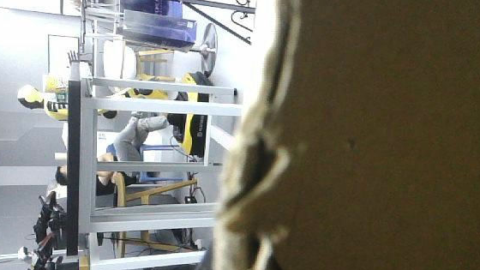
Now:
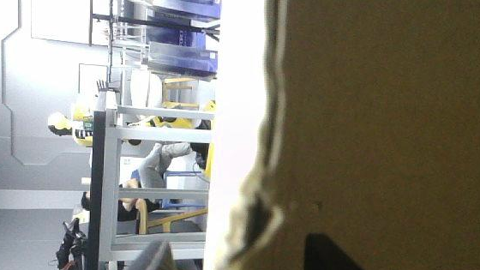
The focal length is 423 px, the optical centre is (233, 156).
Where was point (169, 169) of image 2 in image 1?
[145, 143]
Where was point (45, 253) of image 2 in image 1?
[19, 229]
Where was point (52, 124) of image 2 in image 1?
[22, 97]
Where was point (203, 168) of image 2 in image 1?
[181, 141]
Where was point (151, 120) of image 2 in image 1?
[126, 92]
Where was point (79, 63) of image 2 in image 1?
[48, 35]
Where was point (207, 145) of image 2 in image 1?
[184, 116]
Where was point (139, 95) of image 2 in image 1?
[112, 68]
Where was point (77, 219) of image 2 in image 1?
[54, 192]
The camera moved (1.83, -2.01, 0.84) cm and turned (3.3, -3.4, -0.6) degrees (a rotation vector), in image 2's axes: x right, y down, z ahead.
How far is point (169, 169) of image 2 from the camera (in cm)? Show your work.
Same point in image 1: (145, 143)
Lens distortion: small
Without the rotation = (145, 143) rotated by (-3.3, 3.4, 0.6) degrees = (171, 167)
Shift in x = 171 - 169 = 2 px, too small to triangulate
Depth ≈ 360.3 cm
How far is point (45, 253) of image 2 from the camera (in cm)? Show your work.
Same point in image 1: (19, 229)
Lens distortion: small
Without the rotation = (19, 229) rotated by (-3.3, 3.4, 0.6) degrees = (47, 250)
Shift in y = 250 - 253 = -3 px, too small to triangulate
Depth ≈ 371.0 cm
